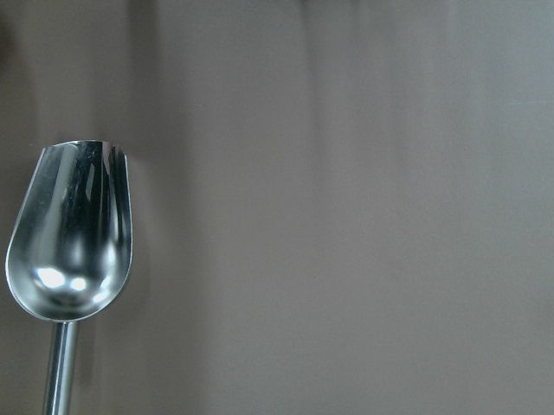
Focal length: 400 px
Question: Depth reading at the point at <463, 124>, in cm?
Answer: The depth is 34.5 centimeters.

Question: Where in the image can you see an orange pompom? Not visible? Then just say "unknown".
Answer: unknown

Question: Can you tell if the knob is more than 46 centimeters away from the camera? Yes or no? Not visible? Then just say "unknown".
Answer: unknown

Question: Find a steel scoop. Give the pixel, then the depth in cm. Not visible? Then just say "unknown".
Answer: <74, 233>, 31.1 centimeters

